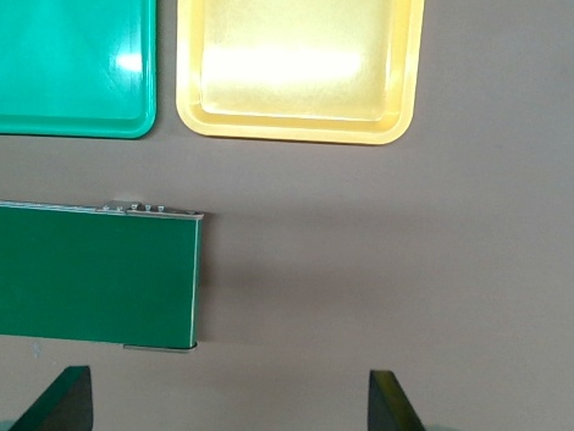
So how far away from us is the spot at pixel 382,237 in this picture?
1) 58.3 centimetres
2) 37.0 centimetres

1

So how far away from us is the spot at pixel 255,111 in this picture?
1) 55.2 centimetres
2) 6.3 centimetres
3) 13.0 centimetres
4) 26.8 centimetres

1

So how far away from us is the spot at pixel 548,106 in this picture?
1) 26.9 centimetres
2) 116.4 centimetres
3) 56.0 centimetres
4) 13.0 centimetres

3

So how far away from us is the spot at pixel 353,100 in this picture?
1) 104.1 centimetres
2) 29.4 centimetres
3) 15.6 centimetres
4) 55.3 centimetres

4

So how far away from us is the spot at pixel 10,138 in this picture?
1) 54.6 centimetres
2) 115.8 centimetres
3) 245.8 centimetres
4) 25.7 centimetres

1

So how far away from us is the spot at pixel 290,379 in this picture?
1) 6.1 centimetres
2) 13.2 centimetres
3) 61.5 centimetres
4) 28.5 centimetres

3

